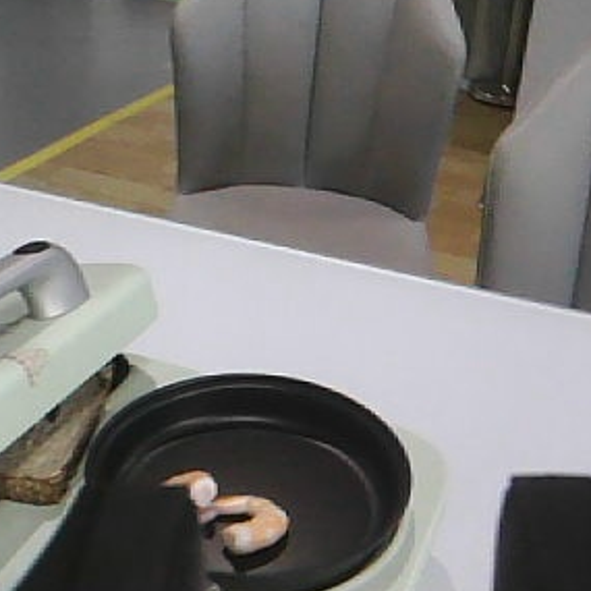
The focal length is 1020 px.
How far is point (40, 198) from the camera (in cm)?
98.4
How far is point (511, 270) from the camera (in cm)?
125.9
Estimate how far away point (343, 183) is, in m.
1.836
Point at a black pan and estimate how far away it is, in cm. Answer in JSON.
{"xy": [287, 440], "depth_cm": 57.6}
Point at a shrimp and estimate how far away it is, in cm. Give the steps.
Position in the image: (270, 523)
Endpoints: (227, 528), (283, 510)
Apparent size = sqrt((283 - 227)^2 + (528 - 510)^2) = 59 px
Physical size ≈ 3.0 cm
Distance = focal length * physical size / apparent size = 1020 * 3.0 / 59 = 51.9 cm
